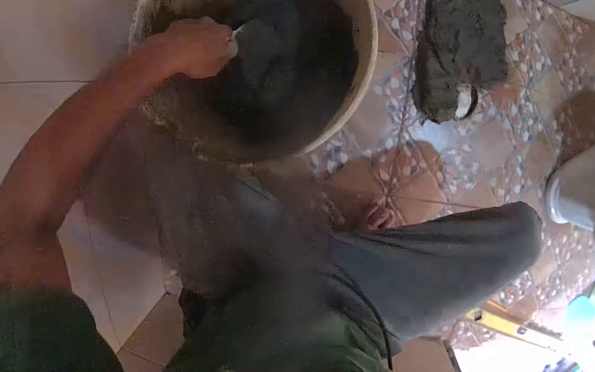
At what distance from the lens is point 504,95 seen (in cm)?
57.4

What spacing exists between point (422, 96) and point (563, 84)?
15.94 inches

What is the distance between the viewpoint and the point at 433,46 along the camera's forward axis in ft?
1.764

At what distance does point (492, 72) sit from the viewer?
55.2 centimetres

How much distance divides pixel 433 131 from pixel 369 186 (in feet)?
0.598

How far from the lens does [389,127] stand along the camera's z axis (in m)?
0.635

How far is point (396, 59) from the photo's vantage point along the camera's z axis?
59.0 centimetres

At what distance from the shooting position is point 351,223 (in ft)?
2.272

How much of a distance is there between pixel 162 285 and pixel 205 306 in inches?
16.95

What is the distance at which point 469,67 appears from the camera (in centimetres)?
54.4

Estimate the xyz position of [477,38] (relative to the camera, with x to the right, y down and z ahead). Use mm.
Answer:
(372, -292, 524)

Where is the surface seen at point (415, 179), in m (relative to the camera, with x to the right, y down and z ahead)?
(0.253, -0.011, 0.654)

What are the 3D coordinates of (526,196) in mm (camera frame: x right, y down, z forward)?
(555, 41, 628)

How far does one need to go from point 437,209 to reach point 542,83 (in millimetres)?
405

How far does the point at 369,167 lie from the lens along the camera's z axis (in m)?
0.657

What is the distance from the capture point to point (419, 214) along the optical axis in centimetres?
66.9
